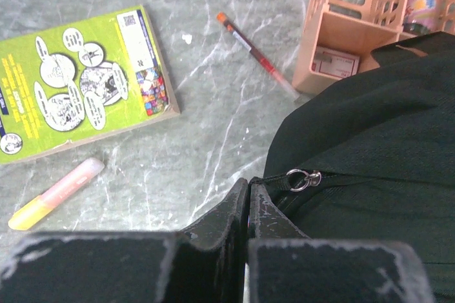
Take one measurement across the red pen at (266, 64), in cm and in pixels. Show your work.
Actual size ≈ 14.2 cm
Opposite edges: (218, 14), (298, 97)
Size in the image = √((298 - 218)² + (97 - 14)²) = 115 px
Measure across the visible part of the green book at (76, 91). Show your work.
Actual size ≈ 13.1 cm
Opposite edges: (59, 26), (89, 141)
Size in the image = √((89 - 59)² + (141 - 26)²) = 119 px
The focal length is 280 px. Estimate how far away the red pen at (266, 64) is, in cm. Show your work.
Depth = focal length × actual size / size in the image = 280 × 14.2 / 115 = 34.6 cm
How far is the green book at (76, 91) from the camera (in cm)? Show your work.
Depth = focal length × actual size / size in the image = 280 × 13.1 / 119 = 30.8 cm
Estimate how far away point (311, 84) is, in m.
0.315
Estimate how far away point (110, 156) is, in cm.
33.9
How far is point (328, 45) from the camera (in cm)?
34.0
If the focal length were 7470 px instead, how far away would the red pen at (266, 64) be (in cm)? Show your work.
Depth = focal length × actual size / size in the image = 7470 × 14.2 / 115 = 922.4 cm
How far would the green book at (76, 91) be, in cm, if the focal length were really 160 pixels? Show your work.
Depth = focal length × actual size / size in the image = 160 × 13.1 / 119 = 17.6 cm
